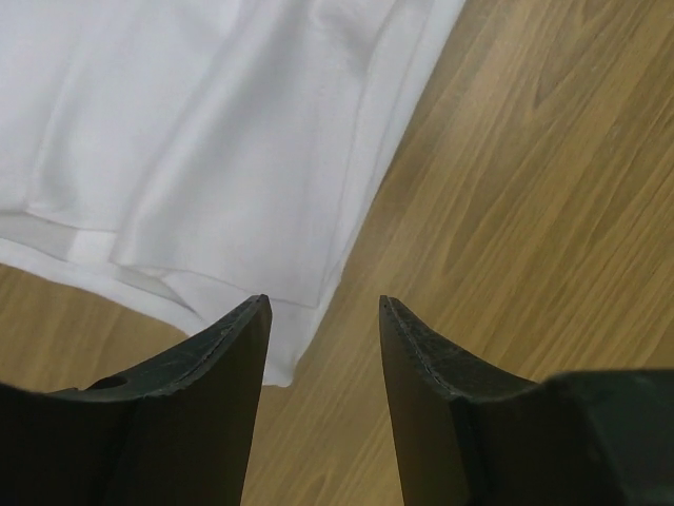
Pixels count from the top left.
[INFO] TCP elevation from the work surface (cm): 7.0
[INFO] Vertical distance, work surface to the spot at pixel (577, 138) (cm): 0.0
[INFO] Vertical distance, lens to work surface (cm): 21.0
